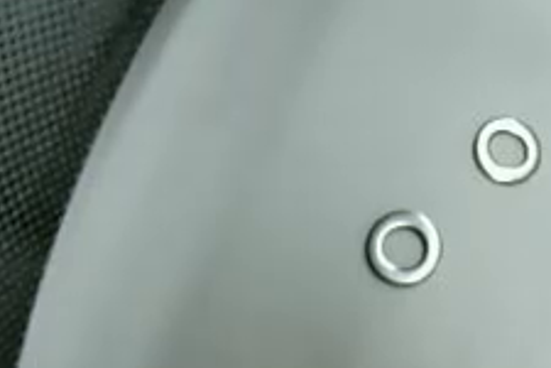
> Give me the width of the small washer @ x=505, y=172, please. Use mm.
Best guess: 19 mm.
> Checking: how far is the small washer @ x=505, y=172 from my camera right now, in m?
Estimated at 0.137 m.
